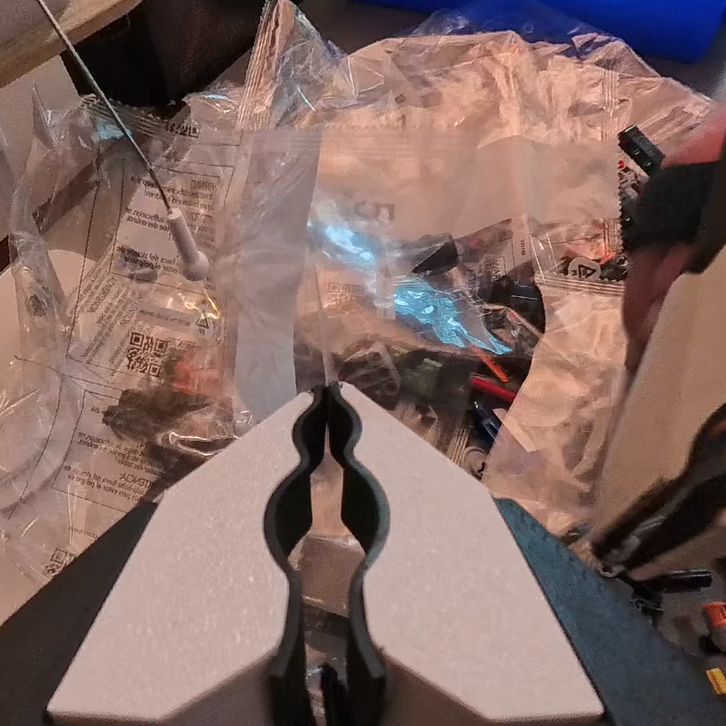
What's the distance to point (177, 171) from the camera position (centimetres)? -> Approximately 33.8 centimetres
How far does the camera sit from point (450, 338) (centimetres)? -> Approximately 26.1 centimetres
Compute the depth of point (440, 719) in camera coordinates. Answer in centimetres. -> Approximately 6.1 centimetres
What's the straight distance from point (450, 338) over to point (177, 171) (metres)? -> Approximately 0.189 metres
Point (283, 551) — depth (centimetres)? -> Approximately 9.9 centimetres
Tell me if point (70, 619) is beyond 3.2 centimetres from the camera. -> Yes
